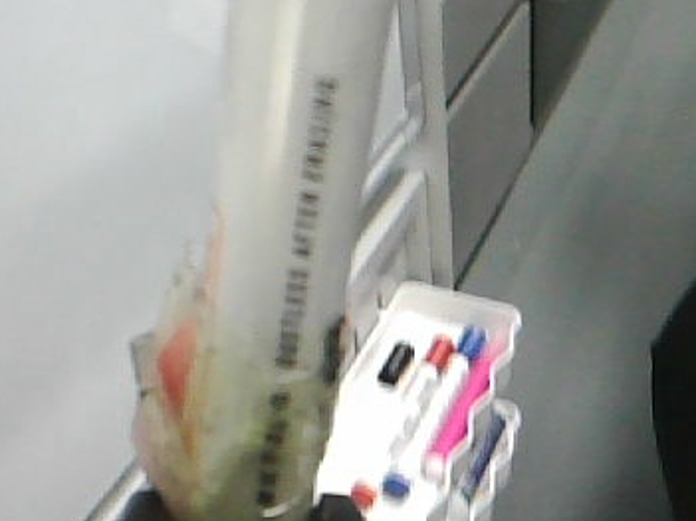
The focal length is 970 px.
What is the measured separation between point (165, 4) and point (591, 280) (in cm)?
154.1

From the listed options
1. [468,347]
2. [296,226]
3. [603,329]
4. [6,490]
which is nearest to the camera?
[296,226]

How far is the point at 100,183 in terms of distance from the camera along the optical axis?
35.6 cm

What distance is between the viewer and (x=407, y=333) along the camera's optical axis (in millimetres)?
672

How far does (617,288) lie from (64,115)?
5.187 ft

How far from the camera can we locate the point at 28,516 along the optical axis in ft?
1.130

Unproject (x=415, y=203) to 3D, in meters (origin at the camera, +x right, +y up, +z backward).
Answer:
(0.045, 0.039, -0.674)

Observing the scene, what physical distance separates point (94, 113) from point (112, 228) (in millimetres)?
45

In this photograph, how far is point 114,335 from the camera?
1.237ft

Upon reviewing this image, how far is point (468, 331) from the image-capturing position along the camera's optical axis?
0.668m

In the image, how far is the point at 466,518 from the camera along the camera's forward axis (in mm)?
642

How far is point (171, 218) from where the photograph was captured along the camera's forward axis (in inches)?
15.88

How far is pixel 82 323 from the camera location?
1.173 ft

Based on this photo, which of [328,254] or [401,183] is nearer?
[328,254]

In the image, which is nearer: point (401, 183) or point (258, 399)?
point (258, 399)

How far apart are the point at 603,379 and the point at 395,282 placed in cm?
101.9

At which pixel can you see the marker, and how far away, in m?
(292, 208), 0.088 m

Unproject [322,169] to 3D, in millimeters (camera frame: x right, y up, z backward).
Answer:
(-2, 8, -88)
